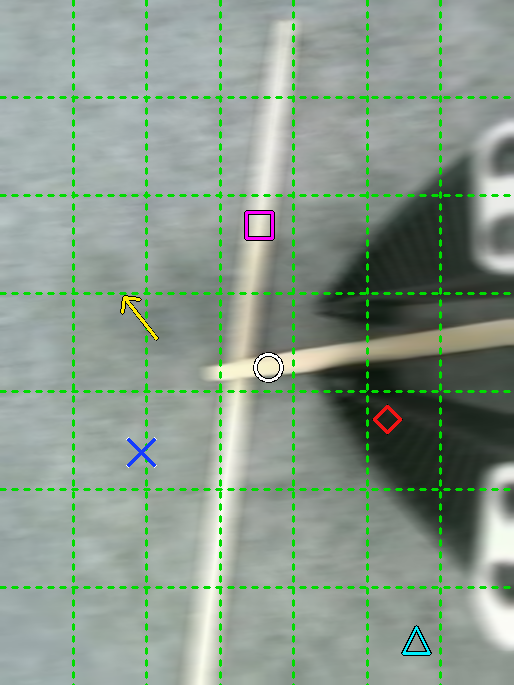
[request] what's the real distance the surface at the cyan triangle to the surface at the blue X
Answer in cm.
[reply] 8.1 centimetres
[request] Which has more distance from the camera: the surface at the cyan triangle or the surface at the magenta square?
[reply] the surface at the magenta square
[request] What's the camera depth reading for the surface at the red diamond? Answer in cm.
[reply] 10.3 centimetres
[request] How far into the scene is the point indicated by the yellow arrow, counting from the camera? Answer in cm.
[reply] 15.0 centimetres
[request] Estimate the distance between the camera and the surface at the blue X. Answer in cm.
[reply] 13.6 centimetres
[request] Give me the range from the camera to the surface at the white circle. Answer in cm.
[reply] 12.5 centimetres
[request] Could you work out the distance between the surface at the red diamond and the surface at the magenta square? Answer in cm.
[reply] 6.6 centimetres
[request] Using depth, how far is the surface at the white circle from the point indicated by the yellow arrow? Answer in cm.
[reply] 5.4 centimetres
